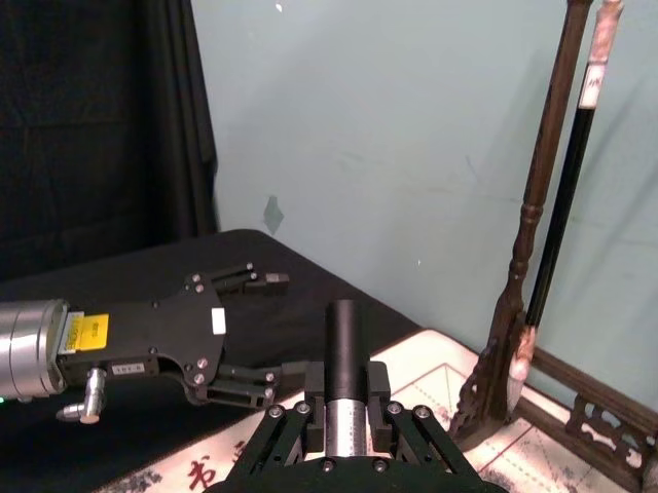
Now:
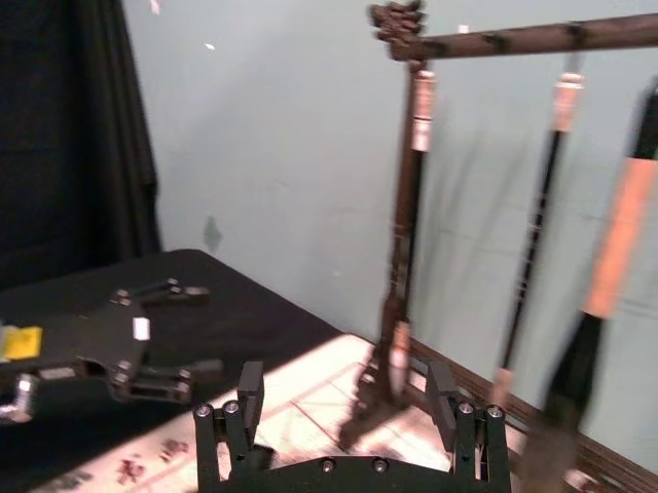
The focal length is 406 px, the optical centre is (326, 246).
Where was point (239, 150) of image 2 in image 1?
[307, 123]
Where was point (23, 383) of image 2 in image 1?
[92, 380]
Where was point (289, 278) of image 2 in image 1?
[359, 265]
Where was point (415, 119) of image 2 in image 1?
[590, 64]
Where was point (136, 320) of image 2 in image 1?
[214, 312]
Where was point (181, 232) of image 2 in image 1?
[238, 212]
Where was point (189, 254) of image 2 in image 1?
[250, 235]
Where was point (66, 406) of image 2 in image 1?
[130, 395]
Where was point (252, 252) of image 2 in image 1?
[317, 234]
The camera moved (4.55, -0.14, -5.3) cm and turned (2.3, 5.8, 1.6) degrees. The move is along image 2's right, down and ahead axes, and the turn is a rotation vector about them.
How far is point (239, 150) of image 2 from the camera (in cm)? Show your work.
Same point in image 1: (307, 123)
Lens distortion: small
Corrected for the turn = (307, 123) rotated by (-2.3, -5.8, -1.6) degrees = (263, 141)
Parallax in x = 263 - 239 = 24 px
Pixels from centre = 263 - 326 = -63 px
Depth = (focal length * move right - pixels from centre * move ahead) / parallax = (406 * 4.55 - (-63) * (-5.3)) / 24 = (1847.3 - 333.9) / 24 = 1513.4 / 24 = 63.1 cm
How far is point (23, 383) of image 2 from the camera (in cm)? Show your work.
Same point in image 1: (92, 380)
Lens distortion: small
Corrected for the turn = (92, 380) rotated by (-2.3, -5.8, -1.6) degrees = (34, 416)
Parallax in y = 416 - 383 = 33 px
Pixels from centre = 416 - 246 = 170 px
Depth = (focal length * move down - pixels from centre * move ahead) / parallax = (406 * (-0.14) - 170 * (-5.3)) / 33 = (-56.84 - (-901)) / 33 = 844.16 / 33 = 25.6 cm
